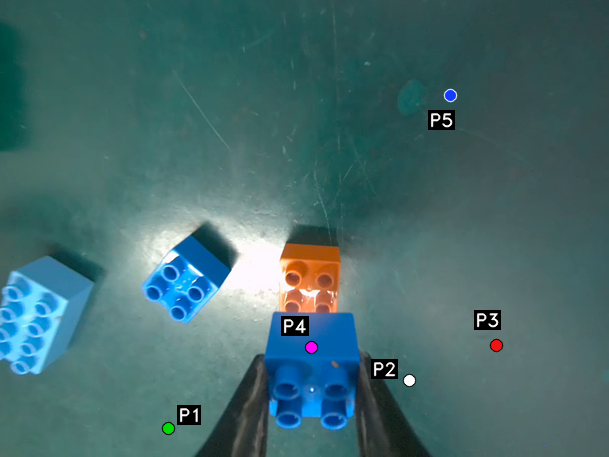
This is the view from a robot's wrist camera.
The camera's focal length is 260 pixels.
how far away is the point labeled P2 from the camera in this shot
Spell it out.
One hundred seventy-six millimetres
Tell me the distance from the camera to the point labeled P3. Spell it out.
One hundred sixty-four millimetres
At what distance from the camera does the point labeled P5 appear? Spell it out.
One hundred twenty-four millimetres
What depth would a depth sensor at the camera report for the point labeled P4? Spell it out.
Eighty-seven millimetres
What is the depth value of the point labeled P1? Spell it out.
Two hundred five millimetres
